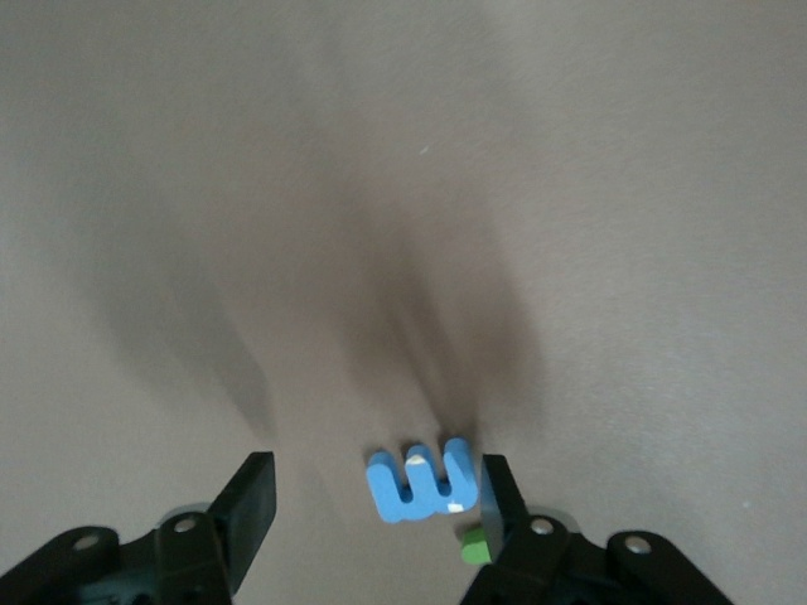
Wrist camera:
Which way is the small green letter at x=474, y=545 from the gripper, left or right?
Right, as far as I can tell.

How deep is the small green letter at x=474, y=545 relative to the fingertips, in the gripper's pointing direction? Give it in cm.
0.7 centimeters forward.

